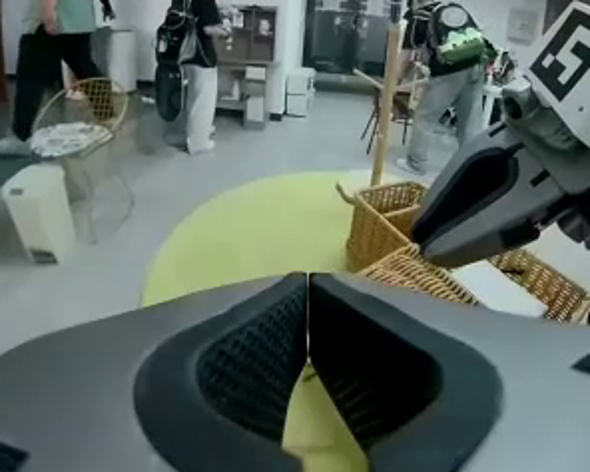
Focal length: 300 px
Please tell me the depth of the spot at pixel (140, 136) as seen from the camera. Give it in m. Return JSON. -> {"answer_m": 2.35}
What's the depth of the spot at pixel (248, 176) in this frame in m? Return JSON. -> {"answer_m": 2.21}
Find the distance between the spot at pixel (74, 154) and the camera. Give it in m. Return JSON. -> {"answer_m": 1.25}
